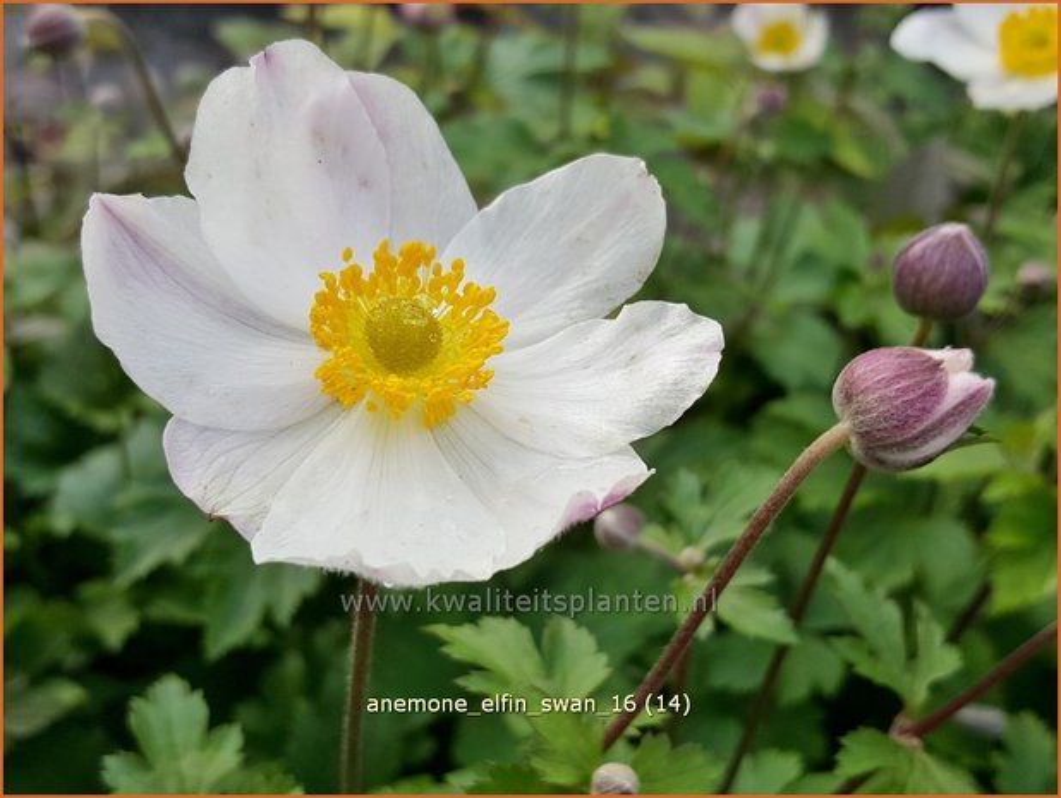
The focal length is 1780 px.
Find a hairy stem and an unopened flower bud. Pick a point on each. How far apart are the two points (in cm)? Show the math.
Hairy stem: at (728, 572), depth ≈ 15.1 cm
Unopened flower bud: at (909, 404), depth ≈ 14.6 cm
Gap across the image ≈ 2.0 cm
Depth gap = 15.1 - 14.6 = 0.5 cm
Distance = sqrt(gap across the image^2 + depth gap^2) = sqrt(2.0^2 + 0.5^2) = 2.1 cm
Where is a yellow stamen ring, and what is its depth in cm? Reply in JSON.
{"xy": [406, 333], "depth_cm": 16.1}
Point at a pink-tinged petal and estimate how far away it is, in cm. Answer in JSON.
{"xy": [431, 500], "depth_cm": 15.6}
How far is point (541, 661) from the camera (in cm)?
16.5
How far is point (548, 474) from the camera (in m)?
0.16
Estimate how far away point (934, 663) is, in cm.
17.3
